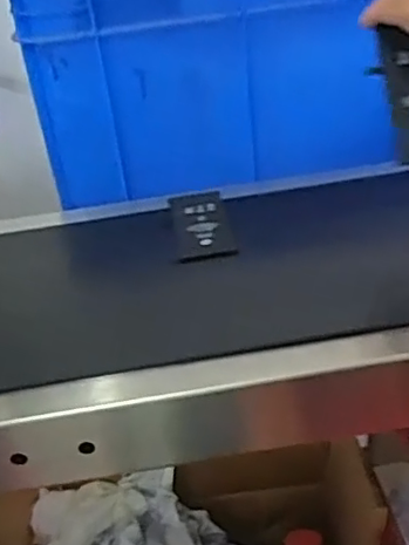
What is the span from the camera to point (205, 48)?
668 millimetres

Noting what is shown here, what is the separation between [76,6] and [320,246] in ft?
0.94

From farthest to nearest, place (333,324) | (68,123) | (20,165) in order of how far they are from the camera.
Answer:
(20,165) → (68,123) → (333,324)

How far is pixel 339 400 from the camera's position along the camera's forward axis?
35.8cm

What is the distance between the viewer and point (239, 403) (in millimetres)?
353

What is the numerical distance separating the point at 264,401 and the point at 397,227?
0.968 feet

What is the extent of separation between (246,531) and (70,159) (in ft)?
1.65

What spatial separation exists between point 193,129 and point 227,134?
0.109 ft

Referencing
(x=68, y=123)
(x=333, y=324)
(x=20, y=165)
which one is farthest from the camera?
(x=20, y=165)

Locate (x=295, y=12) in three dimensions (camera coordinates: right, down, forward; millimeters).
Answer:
(79, -220, 655)

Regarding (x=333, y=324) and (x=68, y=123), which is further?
(x=68, y=123)

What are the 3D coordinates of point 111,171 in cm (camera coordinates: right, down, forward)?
(-9.0, -9.4, 71.5)

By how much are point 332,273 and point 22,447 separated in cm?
33.9

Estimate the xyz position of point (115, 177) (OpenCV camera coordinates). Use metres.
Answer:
(-0.087, -0.089, 0.717)

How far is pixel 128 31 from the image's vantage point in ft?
2.14

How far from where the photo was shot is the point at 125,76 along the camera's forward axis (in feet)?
2.22

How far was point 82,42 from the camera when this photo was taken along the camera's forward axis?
0.65 m

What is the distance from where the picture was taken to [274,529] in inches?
34.55

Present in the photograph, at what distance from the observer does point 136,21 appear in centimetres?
64.9

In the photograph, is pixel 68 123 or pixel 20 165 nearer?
pixel 68 123

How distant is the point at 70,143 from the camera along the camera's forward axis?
27.59 inches

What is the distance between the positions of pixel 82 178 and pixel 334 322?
288mm
